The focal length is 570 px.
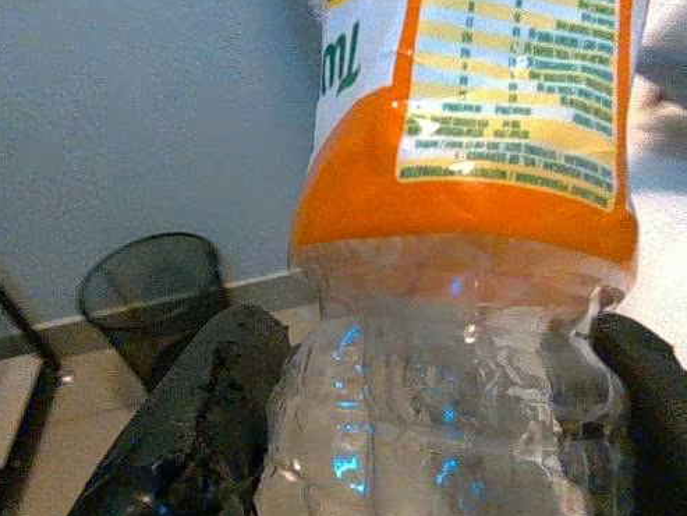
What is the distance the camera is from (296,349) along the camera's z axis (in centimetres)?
8.6

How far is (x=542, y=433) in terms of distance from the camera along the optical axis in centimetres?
6.7

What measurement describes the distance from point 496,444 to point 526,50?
5.1 cm

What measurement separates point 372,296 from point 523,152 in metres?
0.03

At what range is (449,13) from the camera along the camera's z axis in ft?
0.25

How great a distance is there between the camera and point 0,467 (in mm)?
953

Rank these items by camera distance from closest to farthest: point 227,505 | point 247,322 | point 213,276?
1. point 227,505
2. point 247,322
3. point 213,276

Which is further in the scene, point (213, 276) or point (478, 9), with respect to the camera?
point (213, 276)

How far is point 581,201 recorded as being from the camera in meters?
0.07

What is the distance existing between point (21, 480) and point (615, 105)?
113.8cm

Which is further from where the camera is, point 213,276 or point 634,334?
point 213,276

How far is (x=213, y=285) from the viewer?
3.716ft

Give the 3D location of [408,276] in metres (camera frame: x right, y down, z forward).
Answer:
(0.008, 0.002, 0.069)

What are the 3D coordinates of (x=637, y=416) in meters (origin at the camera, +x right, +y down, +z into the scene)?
(0.038, 0.021, 0.071)

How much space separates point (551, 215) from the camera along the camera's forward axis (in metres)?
0.07

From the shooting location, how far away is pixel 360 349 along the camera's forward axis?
0.07m

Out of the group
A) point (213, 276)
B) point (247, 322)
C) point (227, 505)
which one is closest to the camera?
point (227, 505)

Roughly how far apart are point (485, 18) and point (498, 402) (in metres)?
0.05

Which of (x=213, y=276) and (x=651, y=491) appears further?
(x=213, y=276)

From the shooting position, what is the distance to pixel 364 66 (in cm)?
7.7

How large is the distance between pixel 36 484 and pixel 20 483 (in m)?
0.03

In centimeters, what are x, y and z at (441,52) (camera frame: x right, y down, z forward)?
(1.3, -2.7, 7.4)
